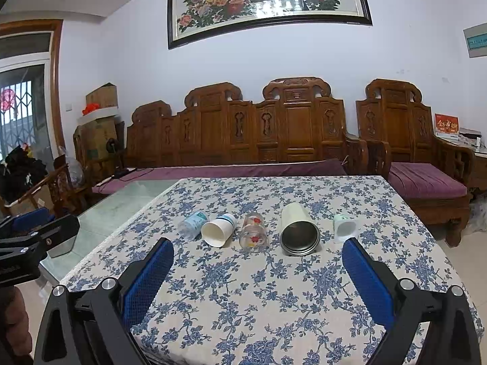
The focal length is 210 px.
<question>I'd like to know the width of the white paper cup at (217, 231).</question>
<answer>2.4 inches</answer>
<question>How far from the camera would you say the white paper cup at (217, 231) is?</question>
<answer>19.4 inches</answer>
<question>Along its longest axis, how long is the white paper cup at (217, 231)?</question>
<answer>3.9 inches</answer>
